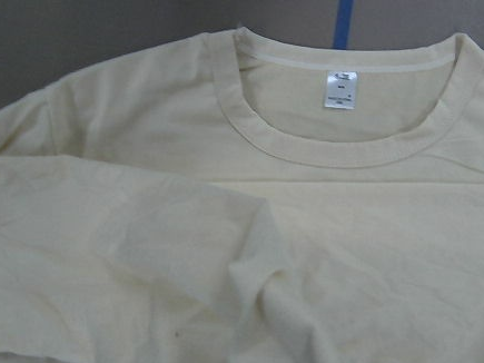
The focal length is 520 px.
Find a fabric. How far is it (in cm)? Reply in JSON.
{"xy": [136, 255], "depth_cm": 31.2}
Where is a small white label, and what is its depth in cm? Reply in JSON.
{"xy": [341, 88], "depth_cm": 36.0}
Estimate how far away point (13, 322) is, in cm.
31.9
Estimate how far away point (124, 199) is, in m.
0.32
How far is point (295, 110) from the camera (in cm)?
35.9
